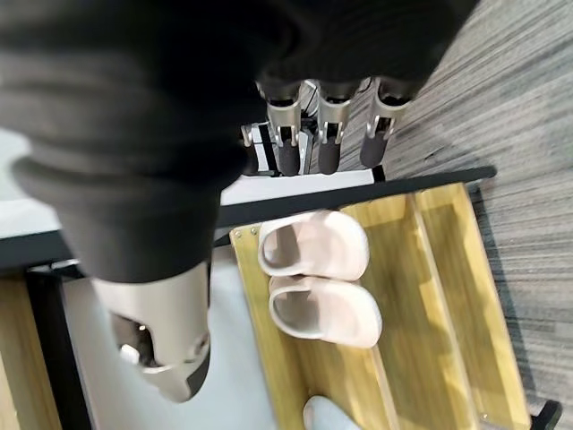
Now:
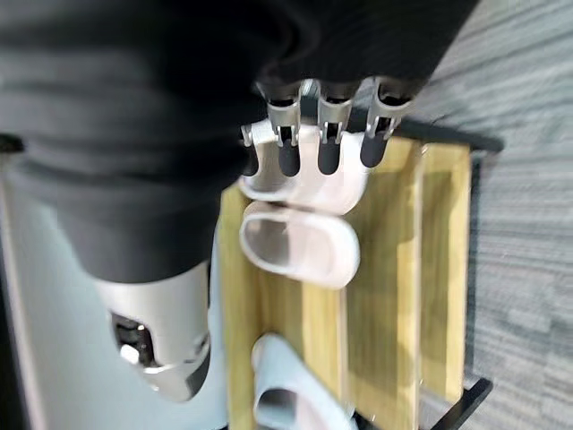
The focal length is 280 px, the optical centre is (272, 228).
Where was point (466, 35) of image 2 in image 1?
[434, 84]
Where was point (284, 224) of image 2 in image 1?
[306, 292]
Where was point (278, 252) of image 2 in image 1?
[307, 319]
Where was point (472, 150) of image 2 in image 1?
[465, 182]
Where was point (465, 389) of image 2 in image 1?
[532, 416]
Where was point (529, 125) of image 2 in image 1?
[514, 148]
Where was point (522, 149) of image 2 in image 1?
[514, 169]
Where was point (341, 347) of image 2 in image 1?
[387, 401]
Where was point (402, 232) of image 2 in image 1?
[420, 274]
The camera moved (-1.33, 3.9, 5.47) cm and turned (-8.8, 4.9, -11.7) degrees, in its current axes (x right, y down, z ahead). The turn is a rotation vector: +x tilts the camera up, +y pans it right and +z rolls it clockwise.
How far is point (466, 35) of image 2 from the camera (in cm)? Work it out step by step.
Same point in image 1: (434, 84)
Lens distortion: small
Corrected for the turn = (434, 84) rotated by (8.8, -4.9, 11.7) degrees = (446, 70)
Parallax in y = 70 - 35 = 35 px
Pixels from centre = 70 - 228 = -158 px
Depth = (focal length × move down - pixels from centre × move ahead) / parallax = (280 × 3.9 - (-158) × 5.47) / 35 = (1092 - (-864.26)) / 35 = 1956.26 / 35 = 55.9 cm
